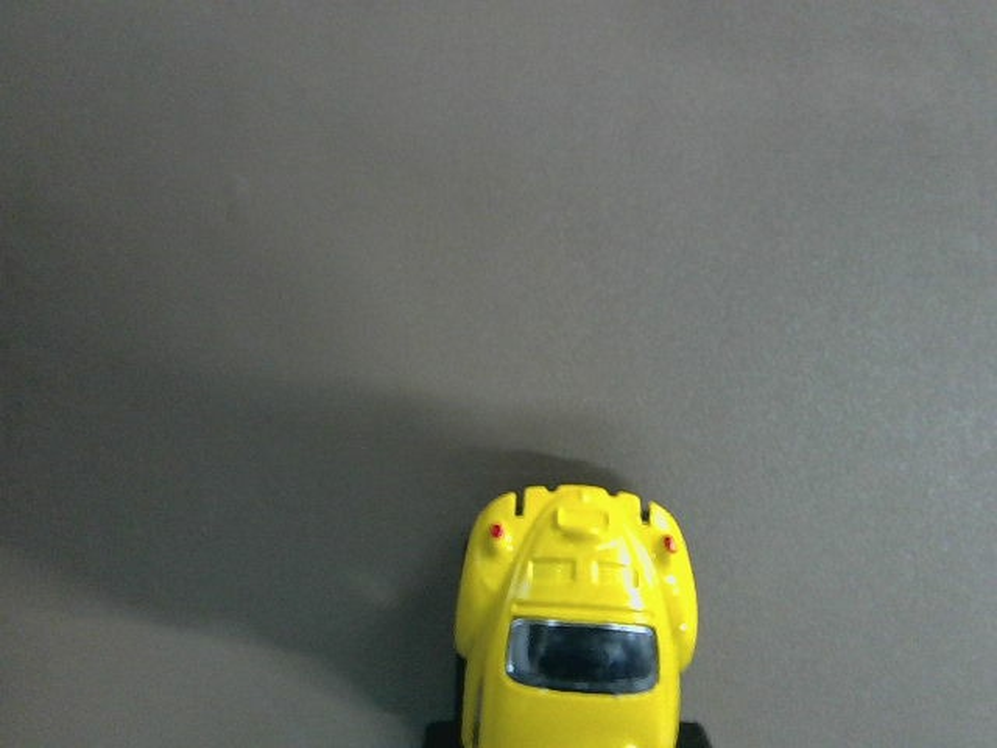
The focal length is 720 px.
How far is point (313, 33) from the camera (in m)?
0.14
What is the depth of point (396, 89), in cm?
13.7
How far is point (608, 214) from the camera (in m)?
0.14
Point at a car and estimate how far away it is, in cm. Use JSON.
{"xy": [577, 624], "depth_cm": 12.5}
